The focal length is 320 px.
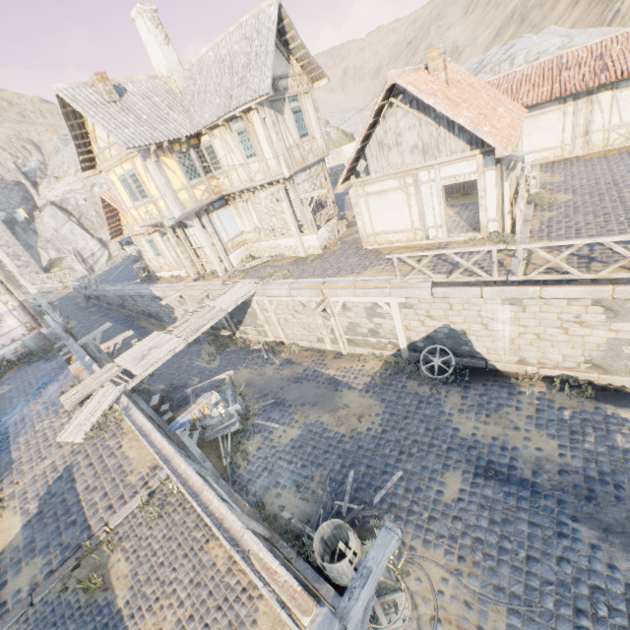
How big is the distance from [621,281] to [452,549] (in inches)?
297

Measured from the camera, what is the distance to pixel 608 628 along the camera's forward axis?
5469mm

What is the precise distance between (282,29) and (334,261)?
32.4 ft

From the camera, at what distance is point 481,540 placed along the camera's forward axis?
7.03 m

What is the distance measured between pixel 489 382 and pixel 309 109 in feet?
47.2

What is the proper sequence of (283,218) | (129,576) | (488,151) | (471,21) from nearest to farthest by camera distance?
(129,576) → (488,151) → (283,218) → (471,21)

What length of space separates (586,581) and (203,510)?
7.45 m

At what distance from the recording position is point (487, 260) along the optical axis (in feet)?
34.4

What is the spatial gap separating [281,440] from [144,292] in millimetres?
15748

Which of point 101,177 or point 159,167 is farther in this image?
point 101,177

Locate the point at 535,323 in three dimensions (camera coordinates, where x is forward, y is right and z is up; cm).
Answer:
(920, 643, -24)

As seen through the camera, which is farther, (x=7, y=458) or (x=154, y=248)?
(x=154, y=248)

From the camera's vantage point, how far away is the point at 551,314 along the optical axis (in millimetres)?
8820

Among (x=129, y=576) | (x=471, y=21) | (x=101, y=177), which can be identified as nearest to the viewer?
(x=129, y=576)

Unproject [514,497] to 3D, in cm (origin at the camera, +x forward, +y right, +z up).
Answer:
(752, 476, -436)

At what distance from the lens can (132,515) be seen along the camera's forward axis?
6.61 meters

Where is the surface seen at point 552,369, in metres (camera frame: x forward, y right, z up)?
(9.66, 7.29, -1.68)

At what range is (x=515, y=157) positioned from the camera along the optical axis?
9320mm

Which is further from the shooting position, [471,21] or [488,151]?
[471,21]

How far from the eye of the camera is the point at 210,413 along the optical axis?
948 centimetres

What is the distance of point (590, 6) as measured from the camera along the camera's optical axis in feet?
131

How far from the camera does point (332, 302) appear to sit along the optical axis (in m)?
12.8

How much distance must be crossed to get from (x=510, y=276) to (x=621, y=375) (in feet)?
13.5
